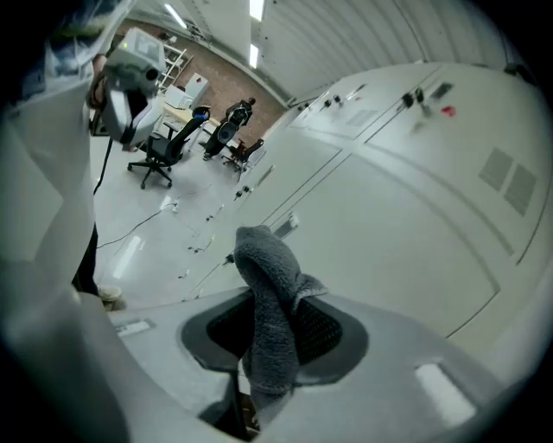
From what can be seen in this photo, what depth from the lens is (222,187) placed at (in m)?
2.589

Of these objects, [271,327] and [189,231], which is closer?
[271,327]

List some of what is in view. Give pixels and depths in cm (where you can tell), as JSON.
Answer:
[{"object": "door", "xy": [407, 234]}, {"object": "cloth", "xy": [270, 302], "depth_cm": 8.3}]

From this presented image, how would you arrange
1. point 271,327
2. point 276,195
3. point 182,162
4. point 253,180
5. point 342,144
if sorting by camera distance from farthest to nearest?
point 182,162 > point 253,180 > point 276,195 > point 342,144 > point 271,327

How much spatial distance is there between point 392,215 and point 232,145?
14.706 feet

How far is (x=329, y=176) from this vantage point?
8.73 inches

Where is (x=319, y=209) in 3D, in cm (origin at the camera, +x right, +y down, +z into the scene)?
(7.0, -1.8, 20.4)

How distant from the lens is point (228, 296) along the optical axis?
0.077m

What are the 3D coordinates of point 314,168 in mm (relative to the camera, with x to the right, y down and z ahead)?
(84, -114, 267)

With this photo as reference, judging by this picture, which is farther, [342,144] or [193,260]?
[193,260]

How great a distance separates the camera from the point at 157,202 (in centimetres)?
125.3

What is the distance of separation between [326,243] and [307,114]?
0.662 m

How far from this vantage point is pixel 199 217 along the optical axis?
1640mm

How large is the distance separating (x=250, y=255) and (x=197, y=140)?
4.292 metres

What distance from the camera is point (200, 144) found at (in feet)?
10.019

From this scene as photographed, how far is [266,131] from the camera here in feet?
14.042

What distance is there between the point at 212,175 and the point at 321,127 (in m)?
2.810

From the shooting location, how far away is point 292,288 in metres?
0.083
